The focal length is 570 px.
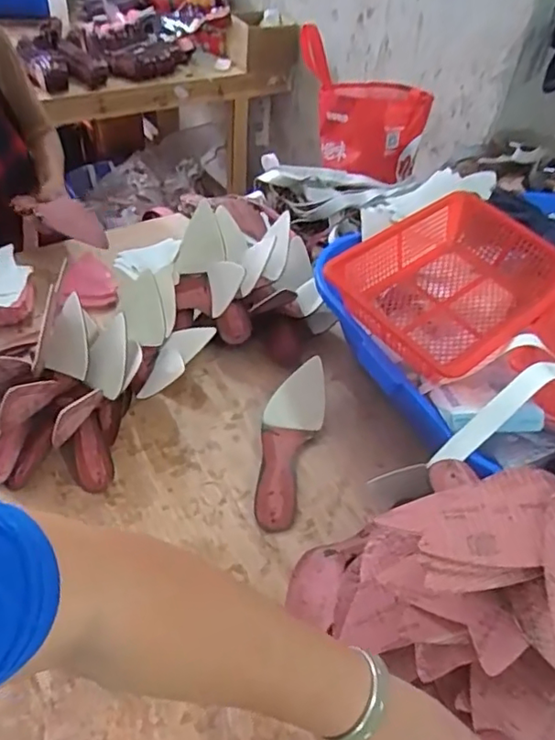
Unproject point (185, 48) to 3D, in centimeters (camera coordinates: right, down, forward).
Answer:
(-34.0, -118.9, 211.7)

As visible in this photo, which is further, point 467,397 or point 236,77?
point 236,77

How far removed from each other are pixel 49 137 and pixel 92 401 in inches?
31.77

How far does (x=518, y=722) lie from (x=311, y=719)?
0.852 ft

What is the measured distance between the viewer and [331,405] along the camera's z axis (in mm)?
900

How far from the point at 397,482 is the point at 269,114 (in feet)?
6.592

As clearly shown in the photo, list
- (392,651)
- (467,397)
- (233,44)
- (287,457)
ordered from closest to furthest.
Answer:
(392,651)
(467,397)
(287,457)
(233,44)

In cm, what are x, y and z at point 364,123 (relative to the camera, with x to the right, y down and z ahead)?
(18.6, -52.5, 122.0)

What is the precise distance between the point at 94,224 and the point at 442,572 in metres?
0.846

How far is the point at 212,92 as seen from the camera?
204.4cm

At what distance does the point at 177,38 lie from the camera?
213.7 centimetres

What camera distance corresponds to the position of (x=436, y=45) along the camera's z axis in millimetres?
1440

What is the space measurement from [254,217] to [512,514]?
0.916 metres

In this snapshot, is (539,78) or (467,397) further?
(539,78)

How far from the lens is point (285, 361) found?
0.972 meters

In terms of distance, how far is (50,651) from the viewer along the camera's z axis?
26.1 centimetres

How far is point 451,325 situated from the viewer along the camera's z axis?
81.7cm

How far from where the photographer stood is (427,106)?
1.256m

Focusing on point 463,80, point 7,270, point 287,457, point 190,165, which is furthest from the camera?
point 190,165

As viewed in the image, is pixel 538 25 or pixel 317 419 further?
pixel 538 25

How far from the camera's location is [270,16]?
6.806 feet

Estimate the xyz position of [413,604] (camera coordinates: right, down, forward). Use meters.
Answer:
(0.124, 0.215, 0.525)

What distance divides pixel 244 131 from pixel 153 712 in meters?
2.286
